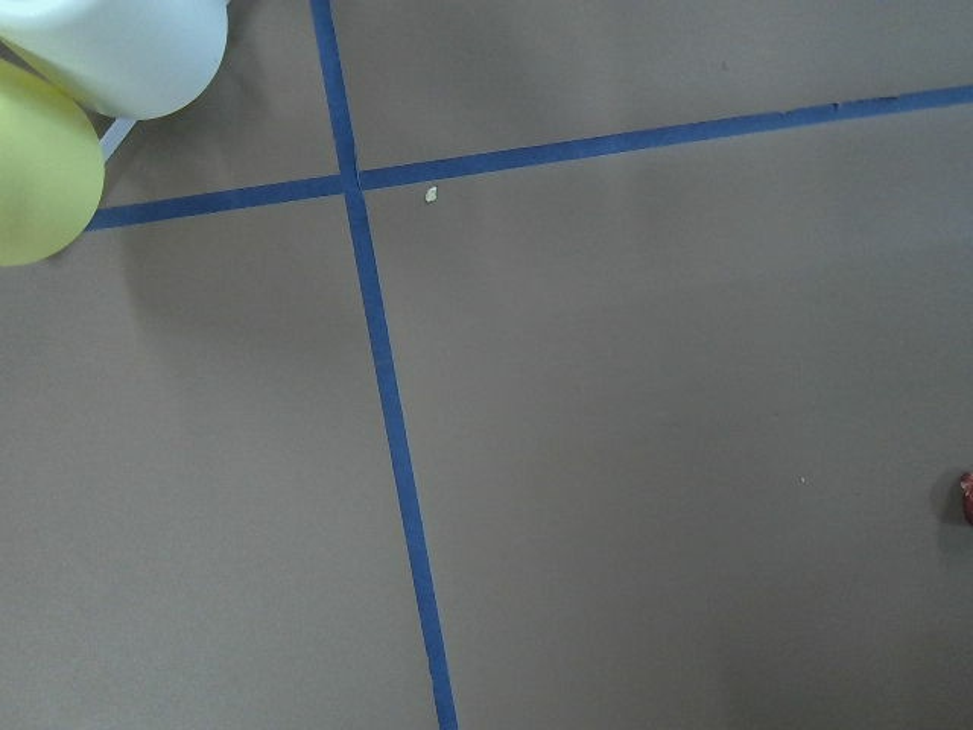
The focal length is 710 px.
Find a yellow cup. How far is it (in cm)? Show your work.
Pixel: (52, 166)
Endpoints: (52, 85), (52, 253)
Apparent span = 253 − 85 = 168 px
Physical span ≈ 6.0 cm
Distance = focal length × physical span / apparent span = 710 × 6.0 / 168 = 25.4 cm
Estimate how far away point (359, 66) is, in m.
0.360
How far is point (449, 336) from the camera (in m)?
0.373
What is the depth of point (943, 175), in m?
0.396
